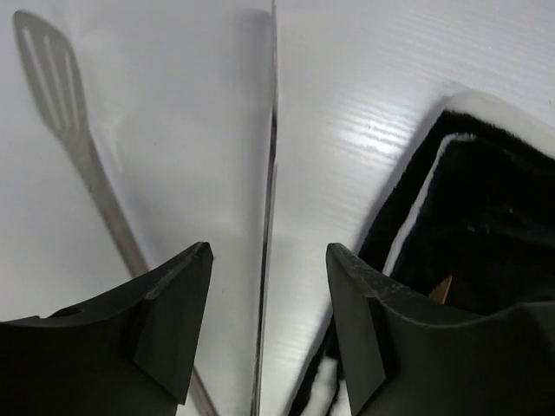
Can you tell how far the surface at (59,70) is from the camera? [mm] A rough figure will do.
About 189 millimetres
What is the depth value of the surface at (25,174)? [mm] A rough figure will do.
About 196 millimetres
Estimate how far from the lens the surface at (309,315) is. [mm] A rough figure will do.
About 203 millimetres
How far apart are the surface at (511,74) and the surface at (136,367) in real space, point to point? [mm] A rough figure will do.
About 233 millimetres
Tell me if the surface at (68,152) is nearer to the camera than 500 millimetres.
Yes
The surface at (136,367) or the surface at (13,250), which one's closer?
The surface at (136,367)
